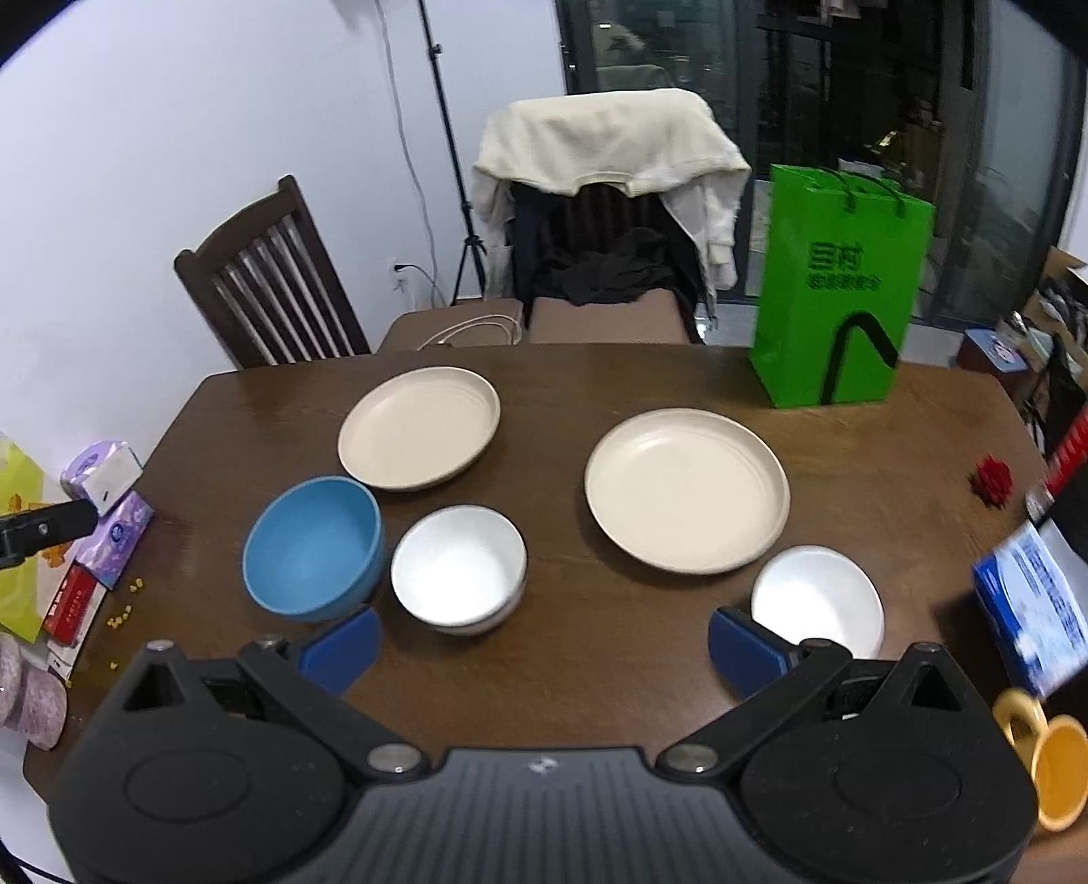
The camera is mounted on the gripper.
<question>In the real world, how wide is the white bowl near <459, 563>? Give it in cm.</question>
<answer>approx. 11.3 cm</answer>
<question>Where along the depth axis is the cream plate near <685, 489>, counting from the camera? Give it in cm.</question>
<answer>approx. 49.2 cm</answer>
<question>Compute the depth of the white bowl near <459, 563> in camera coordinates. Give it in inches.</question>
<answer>approx. 17.6 in</answer>
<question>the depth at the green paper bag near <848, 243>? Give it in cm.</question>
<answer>approx. 39.2 cm</answer>
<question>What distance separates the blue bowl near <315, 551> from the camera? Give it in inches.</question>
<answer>approx. 19.0 in</answer>
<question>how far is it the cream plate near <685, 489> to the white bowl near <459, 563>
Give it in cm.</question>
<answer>approx. 23.1 cm</answer>
